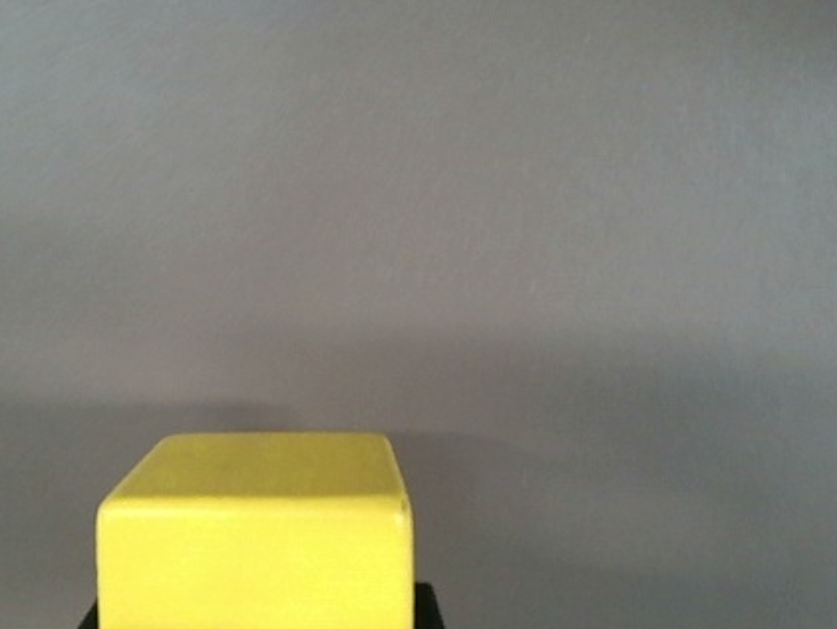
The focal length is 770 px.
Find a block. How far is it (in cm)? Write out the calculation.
Location: (255, 550)
Edges: (100, 611), (412, 611)
Apparent span = 412 - 100 = 312 px
Actual span ≈ 5.1 cm
Depth = focal length × actual span / apparent span = 770 × 5.1 / 312 = 12.6 cm
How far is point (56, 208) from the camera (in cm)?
19.4
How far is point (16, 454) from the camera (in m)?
0.205
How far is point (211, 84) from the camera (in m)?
0.188
